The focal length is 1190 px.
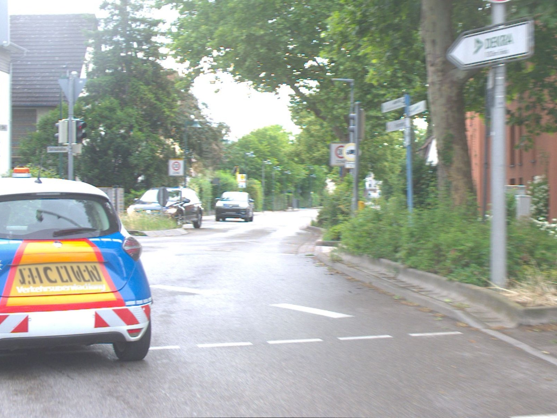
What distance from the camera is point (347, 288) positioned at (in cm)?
1582

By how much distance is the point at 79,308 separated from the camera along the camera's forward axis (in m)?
8.79

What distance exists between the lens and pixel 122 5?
215 feet

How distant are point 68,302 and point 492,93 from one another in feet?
46.4

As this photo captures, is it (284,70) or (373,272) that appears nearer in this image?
(373,272)

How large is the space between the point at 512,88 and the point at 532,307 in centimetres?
996

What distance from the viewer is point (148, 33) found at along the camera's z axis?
6429 centimetres

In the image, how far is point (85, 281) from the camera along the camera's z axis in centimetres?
893

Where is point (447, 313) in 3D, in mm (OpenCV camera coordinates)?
(1827, 1121, 12893)

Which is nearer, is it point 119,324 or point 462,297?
point 119,324

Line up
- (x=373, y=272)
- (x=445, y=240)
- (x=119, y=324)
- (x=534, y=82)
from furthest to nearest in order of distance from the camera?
(x=534, y=82) > (x=373, y=272) > (x=445, y=240) > (x=119, y=324)

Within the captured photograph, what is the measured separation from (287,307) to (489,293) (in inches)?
92.9

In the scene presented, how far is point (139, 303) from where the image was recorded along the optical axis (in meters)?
9.02

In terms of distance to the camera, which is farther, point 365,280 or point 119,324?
point 365,280

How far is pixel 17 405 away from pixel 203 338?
10.2 ft

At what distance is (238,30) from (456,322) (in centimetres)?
3172

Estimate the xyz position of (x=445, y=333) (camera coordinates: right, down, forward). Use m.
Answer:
(1.58, 1.18, 11.34)

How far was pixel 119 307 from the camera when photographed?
900 centimetres

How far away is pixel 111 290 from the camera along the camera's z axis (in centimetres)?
902

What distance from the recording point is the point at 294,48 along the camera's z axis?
150ft

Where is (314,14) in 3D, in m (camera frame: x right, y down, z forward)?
(1.27, -6.83, 42.22)

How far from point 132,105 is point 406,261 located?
1939 inches

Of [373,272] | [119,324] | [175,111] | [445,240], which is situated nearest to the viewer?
[119,324]
